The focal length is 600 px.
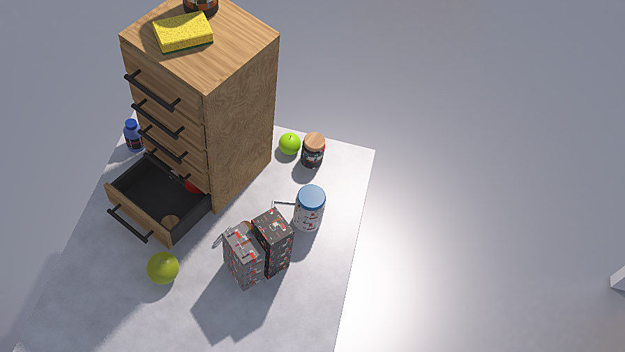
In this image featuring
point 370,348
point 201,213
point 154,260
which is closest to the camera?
point 154,260

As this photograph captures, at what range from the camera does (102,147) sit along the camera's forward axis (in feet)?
8.021

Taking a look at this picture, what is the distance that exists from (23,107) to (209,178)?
146.5 cm

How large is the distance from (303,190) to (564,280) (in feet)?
4.453

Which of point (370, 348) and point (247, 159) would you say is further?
point (370, 348)

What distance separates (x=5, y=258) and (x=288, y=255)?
4.138 feet

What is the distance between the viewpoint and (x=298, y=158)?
1.693m

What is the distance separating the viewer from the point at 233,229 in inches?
54.20

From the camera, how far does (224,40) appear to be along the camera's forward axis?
1.248 meters

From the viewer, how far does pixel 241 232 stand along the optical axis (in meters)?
1.374

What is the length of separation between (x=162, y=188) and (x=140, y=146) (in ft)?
0.478

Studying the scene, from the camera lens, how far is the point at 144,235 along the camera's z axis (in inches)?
59.98

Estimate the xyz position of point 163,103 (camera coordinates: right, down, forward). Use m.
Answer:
(-0.299, -0.145, 1.205)

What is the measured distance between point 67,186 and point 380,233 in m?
1.234

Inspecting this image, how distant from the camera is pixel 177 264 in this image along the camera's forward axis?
4.716 ft

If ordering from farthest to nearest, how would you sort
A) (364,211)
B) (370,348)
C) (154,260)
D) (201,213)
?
(364,211) → (370,348) → (201,213) → (154,260)

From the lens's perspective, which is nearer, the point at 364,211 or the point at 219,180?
the point at 219,180

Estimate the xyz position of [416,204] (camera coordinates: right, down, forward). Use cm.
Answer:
(42.5, 11.5, 244.8)

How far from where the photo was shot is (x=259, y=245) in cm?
136.2

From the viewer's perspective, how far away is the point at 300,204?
1.472 metres

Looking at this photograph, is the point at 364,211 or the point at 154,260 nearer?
the point at 154,260

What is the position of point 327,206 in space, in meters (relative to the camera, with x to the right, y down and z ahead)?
(0.040, 0.082, 1.621)

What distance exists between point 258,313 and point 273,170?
40.9 centimetres
